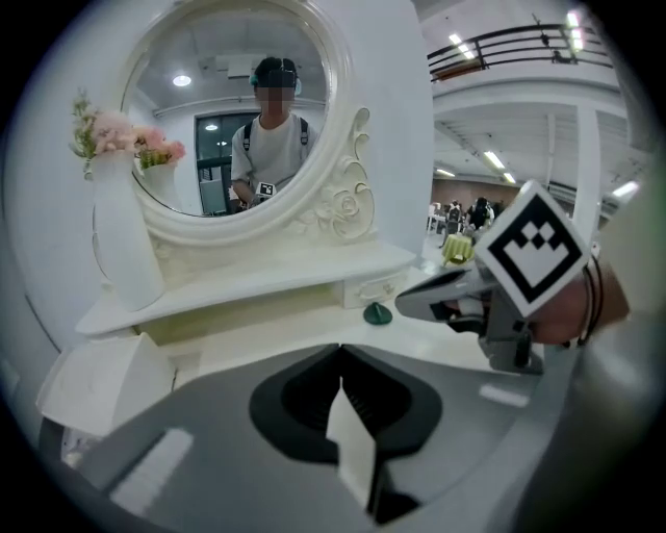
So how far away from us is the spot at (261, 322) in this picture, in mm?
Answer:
The spot at (261, 322) sits about 271 mm away.
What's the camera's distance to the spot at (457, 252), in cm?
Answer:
228 cm from the camera.
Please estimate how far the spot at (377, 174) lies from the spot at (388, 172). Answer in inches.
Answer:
2 in or so.
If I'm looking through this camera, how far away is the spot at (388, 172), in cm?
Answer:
I'd say 40 cm.
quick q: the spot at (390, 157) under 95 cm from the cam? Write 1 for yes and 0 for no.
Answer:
1
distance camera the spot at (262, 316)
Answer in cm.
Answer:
Estimated at 28 cm.
